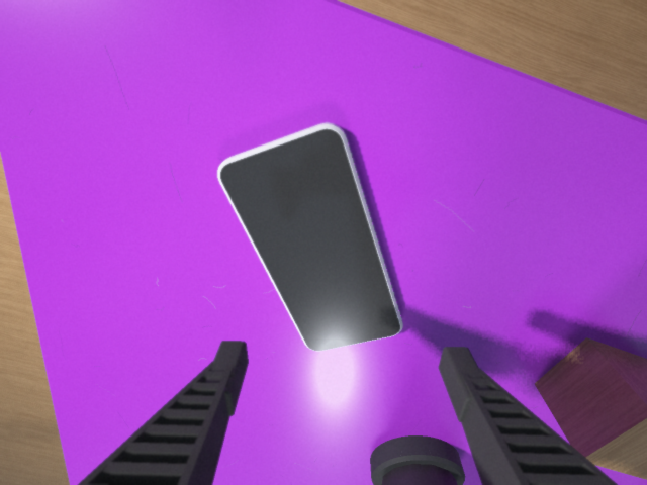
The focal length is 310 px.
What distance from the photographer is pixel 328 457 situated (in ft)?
1.07

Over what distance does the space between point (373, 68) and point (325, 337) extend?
0.17 meters

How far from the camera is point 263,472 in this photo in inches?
13.82

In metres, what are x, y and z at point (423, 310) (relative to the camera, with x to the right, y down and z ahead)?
(0.071, 0.049, 0.223)

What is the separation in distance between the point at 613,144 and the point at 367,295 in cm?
15.5

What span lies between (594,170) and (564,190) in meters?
0.02

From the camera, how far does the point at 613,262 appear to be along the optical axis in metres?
0.20

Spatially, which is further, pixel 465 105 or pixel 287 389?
pixel 287 389

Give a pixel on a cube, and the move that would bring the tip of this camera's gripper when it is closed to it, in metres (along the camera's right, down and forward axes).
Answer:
[602,405], offset (0.172, 0.058, 0.068)

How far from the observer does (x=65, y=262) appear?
219 mm

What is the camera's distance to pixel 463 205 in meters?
0.18

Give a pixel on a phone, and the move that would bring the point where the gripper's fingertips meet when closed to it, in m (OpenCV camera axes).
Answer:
(314, 235), offset (-0.014, -0.053, 0.053)

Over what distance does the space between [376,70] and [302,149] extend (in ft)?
0.17

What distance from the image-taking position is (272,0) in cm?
14.0

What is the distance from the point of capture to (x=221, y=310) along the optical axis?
0.23m

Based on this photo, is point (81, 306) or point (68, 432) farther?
point (68, 432)

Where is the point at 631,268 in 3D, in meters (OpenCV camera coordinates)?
(0.194, 0.016, 0.197)

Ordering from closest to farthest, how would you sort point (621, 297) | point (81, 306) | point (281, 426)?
point (621, 297) < point (81, 306) < point (281, 426)

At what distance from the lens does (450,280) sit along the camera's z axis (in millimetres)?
209
